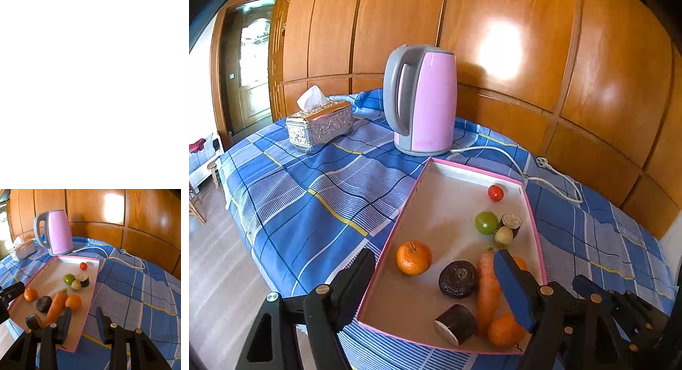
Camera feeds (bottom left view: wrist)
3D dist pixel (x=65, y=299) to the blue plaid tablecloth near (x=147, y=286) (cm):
28
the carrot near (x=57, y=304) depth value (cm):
16
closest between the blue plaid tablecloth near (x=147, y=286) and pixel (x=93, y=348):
pixel (x=93, y=348)
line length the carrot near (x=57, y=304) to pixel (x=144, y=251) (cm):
50
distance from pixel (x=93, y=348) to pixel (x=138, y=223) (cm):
54
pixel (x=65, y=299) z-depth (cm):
18
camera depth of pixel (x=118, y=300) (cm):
22
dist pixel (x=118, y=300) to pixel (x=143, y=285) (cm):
13
